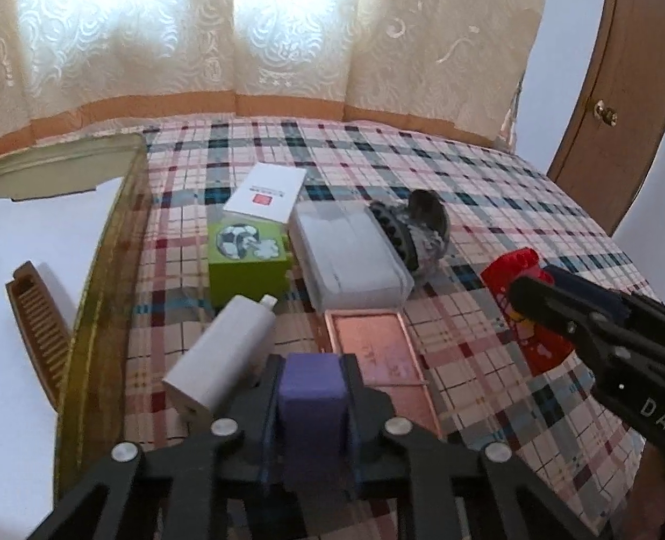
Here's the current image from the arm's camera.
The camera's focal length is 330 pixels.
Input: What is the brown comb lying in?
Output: The box or tray on the left
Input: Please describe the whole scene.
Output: A black gripper holds a purple block above a table covered with a plaid cloth. Around it are a green cube with a soccer ball picture, white items, a clear plastic box, a copper-coloured case, a red packet and a box with a brown comb inside. A patterned curtain and a brown door are in the background.
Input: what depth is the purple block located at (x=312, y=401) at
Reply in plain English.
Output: The camera is separated from the purple block located at (x=312, y=401) by 0.088 m.
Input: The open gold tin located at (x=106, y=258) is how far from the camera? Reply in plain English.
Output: The open gold tin located at (x=106, y=258) has a depth from the camera of 0.113 m.
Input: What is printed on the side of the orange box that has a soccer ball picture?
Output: The box with the soccer ball picture is green, not orange.
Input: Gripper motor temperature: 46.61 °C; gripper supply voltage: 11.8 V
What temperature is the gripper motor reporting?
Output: The gripper motor is reporting 46.61 °C.
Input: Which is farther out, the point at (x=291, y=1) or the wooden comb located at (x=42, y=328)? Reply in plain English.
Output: When the point at (x=291, y=1) and the wooden comb located at (x=42, y=328) are compared by camera distance, the farther is the point at (x=291, y=1).
